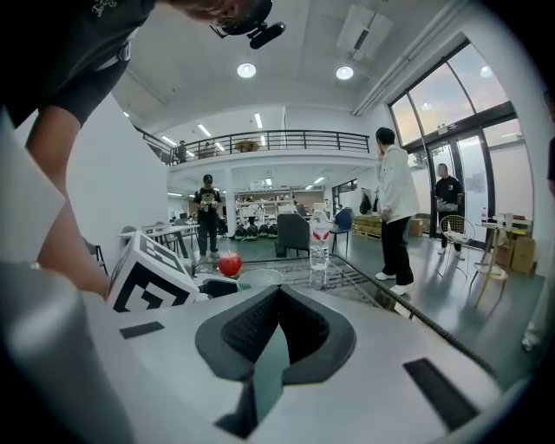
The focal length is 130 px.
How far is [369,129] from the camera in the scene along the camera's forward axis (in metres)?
3.815

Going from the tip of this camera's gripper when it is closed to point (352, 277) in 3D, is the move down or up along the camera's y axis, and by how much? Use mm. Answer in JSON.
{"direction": "down", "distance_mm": 125}

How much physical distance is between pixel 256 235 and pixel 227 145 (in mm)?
3337

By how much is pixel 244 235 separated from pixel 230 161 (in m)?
2.384

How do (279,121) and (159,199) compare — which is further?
(279,121)

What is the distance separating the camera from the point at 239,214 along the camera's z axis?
14.190 ft

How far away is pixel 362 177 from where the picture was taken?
4.871 meters

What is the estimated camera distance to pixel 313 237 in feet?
1.414

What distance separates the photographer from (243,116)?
4796mm

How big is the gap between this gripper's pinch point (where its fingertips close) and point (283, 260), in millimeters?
452

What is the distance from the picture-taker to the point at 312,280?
15.47 inches

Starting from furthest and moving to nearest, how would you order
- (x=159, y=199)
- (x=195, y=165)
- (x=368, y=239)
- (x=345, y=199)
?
1. (x=345, y=199)
2. (x=195, y=165)
3. (x=368, y=239)
4. (x=159, y=199)

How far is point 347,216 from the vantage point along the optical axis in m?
2.338

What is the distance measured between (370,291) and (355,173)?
246.26 inches

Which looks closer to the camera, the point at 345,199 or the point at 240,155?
the point at 240,155

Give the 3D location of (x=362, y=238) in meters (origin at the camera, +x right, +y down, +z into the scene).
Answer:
(2.247, 0.469, 3.133)

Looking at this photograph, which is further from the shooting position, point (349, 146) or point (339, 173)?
point (339, 173)

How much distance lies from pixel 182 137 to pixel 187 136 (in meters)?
0.309

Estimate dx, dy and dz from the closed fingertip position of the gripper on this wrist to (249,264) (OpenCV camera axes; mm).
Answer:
(-112, 122, 409)

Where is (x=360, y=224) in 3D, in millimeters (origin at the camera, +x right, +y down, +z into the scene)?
(2428, 85, 3533)

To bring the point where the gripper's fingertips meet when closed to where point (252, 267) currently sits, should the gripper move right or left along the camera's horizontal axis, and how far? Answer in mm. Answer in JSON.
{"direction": "left", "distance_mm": 92}

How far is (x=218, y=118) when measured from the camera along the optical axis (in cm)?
463.0

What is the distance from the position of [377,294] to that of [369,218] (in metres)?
3.624

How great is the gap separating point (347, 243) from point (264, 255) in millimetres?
1614

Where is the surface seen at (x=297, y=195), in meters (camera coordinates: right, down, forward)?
(1.156, -1.533, 7.675)

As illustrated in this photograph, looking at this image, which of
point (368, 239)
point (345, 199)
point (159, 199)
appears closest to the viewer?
point (159, 199)

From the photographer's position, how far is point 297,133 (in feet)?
13.629
